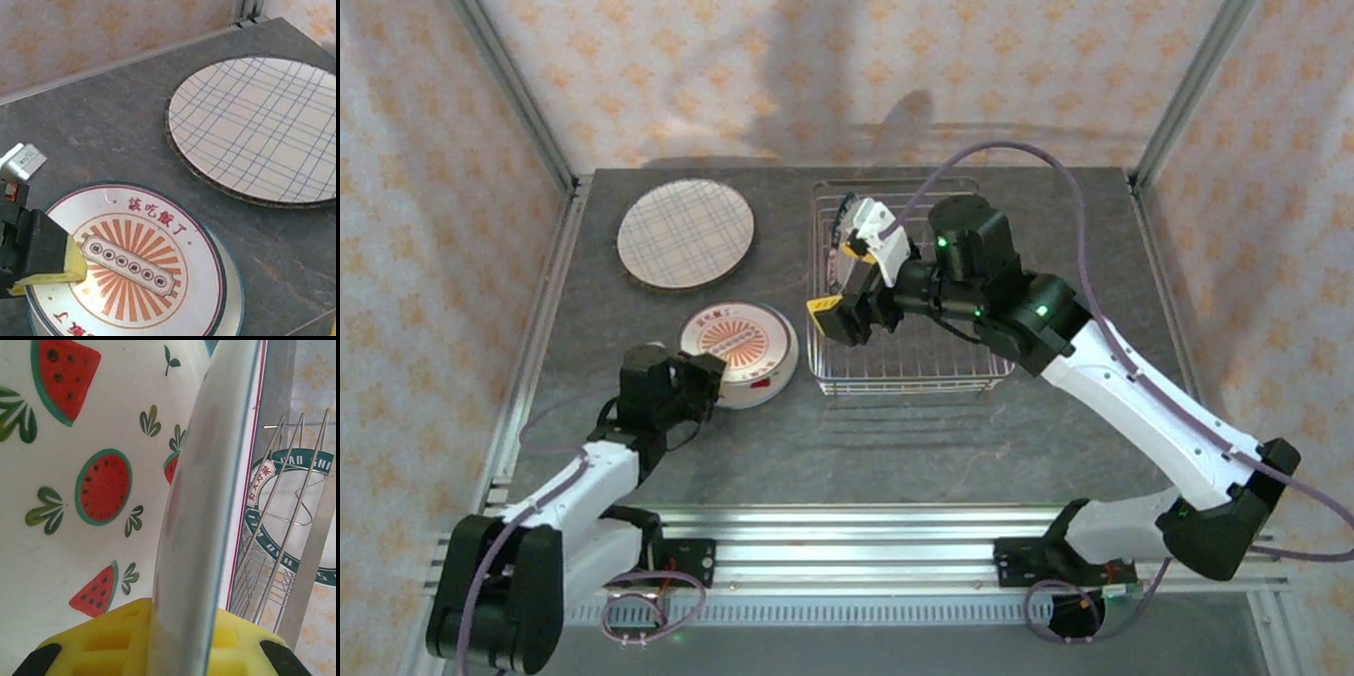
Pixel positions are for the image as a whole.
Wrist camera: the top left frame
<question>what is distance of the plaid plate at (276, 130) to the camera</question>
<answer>61.6 cm</answer>
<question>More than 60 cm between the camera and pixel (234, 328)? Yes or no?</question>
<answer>No</answer>
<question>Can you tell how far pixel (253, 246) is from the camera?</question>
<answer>53.3 cm</answer>
